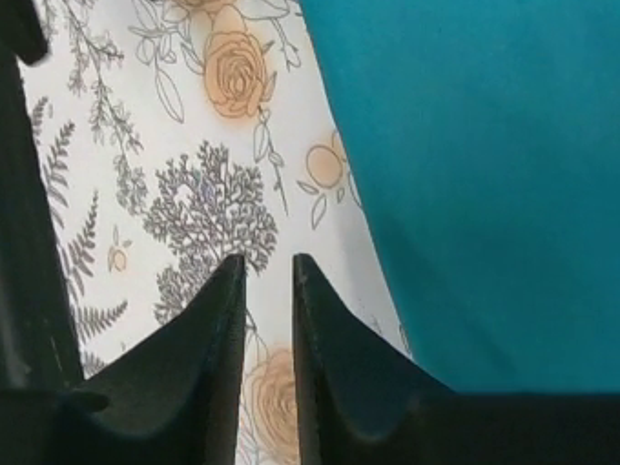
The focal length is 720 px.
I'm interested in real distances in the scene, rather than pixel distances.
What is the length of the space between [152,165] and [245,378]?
7.9 centimetres

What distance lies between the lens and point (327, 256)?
0.207m

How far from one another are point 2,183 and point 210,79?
0.137 m

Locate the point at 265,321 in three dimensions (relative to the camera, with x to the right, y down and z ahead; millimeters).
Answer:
(-14, 28, 226)

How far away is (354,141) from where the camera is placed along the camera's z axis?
0.571 feet

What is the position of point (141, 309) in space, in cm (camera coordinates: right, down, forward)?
(-6.2, 2.8, 26.3)

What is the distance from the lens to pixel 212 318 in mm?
106

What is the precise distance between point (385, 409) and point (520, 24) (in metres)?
0.100

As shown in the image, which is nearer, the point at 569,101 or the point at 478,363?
the point at 569,101

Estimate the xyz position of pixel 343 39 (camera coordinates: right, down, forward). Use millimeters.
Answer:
(8, -46, 169)

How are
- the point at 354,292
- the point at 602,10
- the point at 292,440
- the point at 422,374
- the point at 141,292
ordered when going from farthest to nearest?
the point at 141,292 → the point at 292,440 → the point at 354,292 → the point at 602,10 → the point at 422,374

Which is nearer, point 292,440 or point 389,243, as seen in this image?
point 389,243

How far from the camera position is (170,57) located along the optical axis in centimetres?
23.3

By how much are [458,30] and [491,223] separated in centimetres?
4.2

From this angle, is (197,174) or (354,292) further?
(197,174)

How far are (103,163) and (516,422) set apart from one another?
247 millimetres

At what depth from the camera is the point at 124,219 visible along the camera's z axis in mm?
260

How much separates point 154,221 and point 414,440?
0.219 metres

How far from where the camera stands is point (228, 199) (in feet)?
0.745

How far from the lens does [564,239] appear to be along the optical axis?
15.0 cm

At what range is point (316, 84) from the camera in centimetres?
20.0

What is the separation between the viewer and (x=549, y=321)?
156 millimetres

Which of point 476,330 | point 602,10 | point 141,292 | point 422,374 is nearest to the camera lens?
point 422,374
